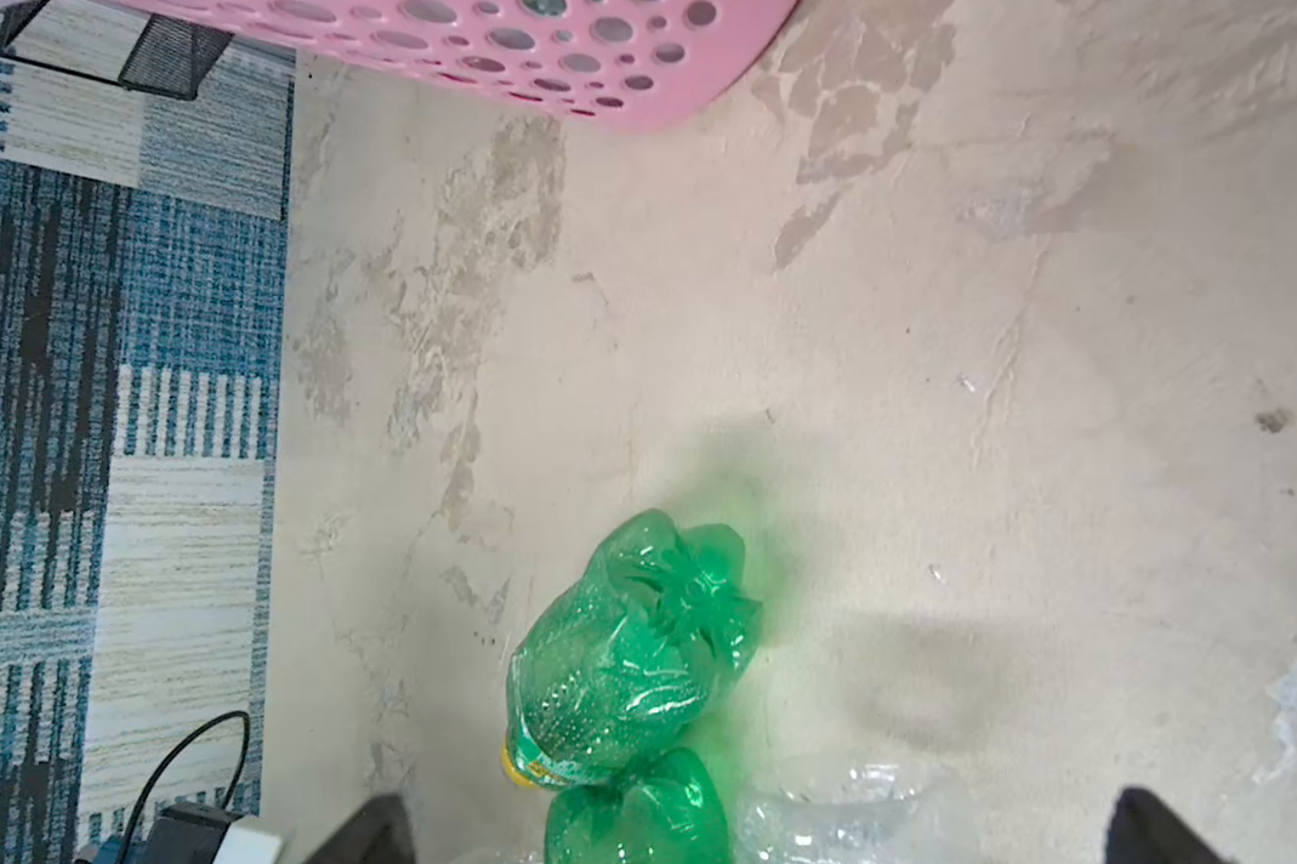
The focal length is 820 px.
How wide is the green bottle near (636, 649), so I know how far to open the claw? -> That'd be about 60 millimetres.
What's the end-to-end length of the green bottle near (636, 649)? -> 117 millimetres.
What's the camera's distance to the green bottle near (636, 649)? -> 239 millimetres from the camera.
